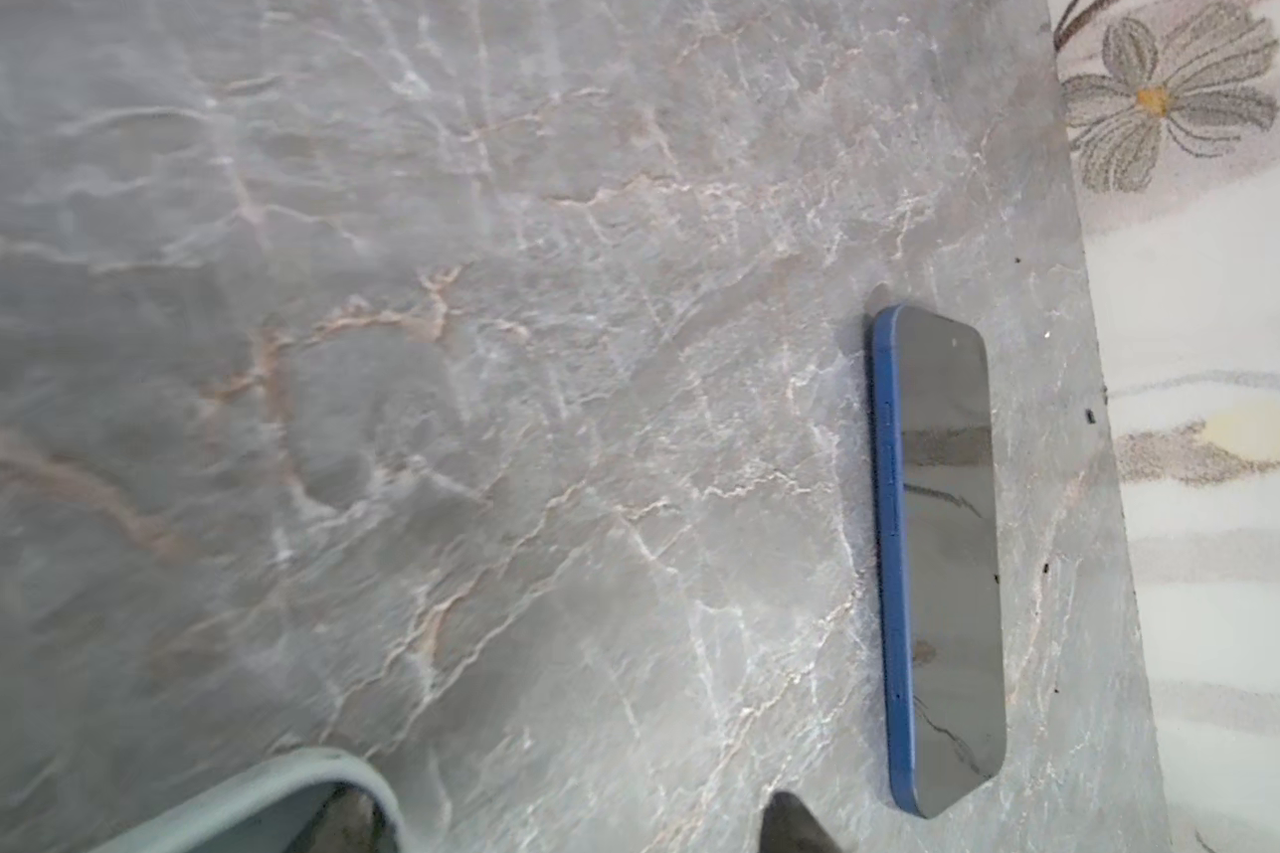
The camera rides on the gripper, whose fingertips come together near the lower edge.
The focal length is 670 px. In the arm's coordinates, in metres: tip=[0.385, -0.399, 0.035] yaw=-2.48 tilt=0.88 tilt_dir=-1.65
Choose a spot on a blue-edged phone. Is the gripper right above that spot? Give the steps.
Blue-edged phone: at (927, 353)
Where the gripper would land: (463, 780)
Error right in the image ~ 0.163 m
Error up in the image ~ 0.092 m
Image right, in the arm's axes = (cos(yaw), sin(yaw)) = (cos(-2.48), sin(-2.48)) = (-0.789, -0.614)
Image up, in the arm's axes = (-sin(yaw), cos(yaw)) = (0.614, -0.789)
Move = error right * image right + error up * image up = 0.163 * (-0.789, -0.614) + 0.092 * (0.614, -0.789) = (-0.072, -0.173) m
New position = tip + move = (0.385, -0.399) + (-0.072, -0.173) = (0.313, -0.572) m
Distance to move = sqrt((-0.072)**2 + (-0.173)**2) = 0.187 m
Lined up (within 0.02 m)? 0.187 >= 0.02, so no
